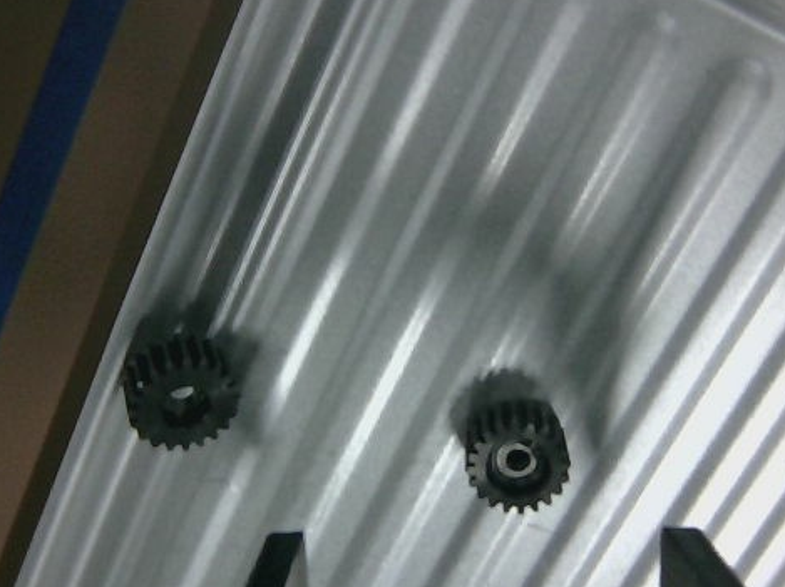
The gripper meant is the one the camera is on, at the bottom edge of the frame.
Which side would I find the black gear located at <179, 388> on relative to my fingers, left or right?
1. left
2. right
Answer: 1. left
